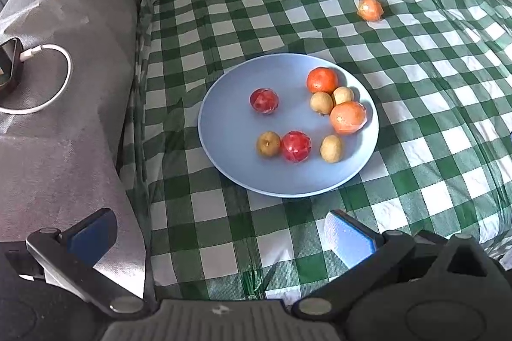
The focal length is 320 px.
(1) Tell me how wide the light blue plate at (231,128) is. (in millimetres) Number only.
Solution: 195
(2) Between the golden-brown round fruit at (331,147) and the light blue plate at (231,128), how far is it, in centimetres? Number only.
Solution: 11.2
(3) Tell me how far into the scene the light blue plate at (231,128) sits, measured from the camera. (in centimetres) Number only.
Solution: 35.6
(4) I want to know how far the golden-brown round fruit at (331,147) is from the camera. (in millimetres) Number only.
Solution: 307
